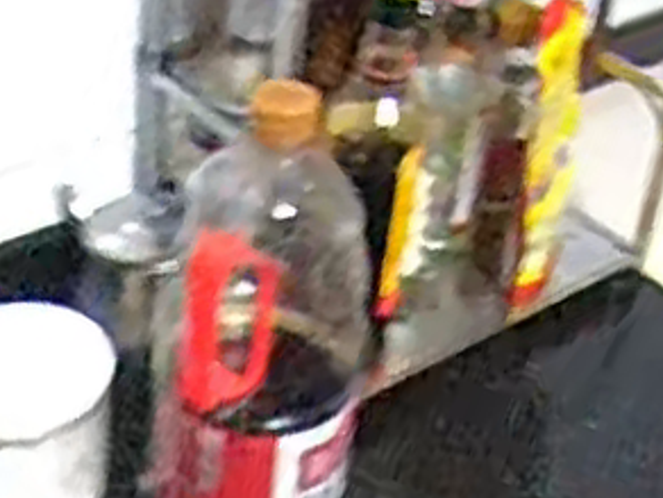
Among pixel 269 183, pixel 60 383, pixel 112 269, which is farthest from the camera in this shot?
pixel 112 269

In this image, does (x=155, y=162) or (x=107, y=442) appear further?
(x=155, y=162)

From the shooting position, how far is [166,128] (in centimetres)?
98.8

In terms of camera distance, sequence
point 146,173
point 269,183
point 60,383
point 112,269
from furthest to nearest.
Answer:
point 146,173 > point 112,269 > point 60,383 > point 269,183

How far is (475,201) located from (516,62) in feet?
0.35

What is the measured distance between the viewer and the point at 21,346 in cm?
84.2

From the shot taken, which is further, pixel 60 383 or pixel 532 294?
pixel 532 294

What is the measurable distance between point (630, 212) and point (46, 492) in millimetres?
530

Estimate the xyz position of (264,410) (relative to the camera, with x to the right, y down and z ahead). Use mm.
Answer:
(-35, 85, 779)

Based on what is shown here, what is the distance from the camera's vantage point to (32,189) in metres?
1.03

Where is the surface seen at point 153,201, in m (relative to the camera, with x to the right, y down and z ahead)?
(-0.114, -0.031, 0.938)

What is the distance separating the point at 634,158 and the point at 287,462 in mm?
461

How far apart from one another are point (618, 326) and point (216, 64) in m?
0.35

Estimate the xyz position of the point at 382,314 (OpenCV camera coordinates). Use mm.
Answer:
(34, 44, 984)

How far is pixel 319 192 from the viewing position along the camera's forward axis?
2.531 feet

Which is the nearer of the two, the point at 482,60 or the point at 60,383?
the point at 60,383

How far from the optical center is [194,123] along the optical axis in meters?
0.97

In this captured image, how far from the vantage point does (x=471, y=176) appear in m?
1.05

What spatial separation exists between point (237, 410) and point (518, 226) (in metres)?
0.31

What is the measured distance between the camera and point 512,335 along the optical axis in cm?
105.9

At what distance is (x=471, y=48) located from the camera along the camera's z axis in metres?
1.05

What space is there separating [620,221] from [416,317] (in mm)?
218

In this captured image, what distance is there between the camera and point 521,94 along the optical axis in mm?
1088
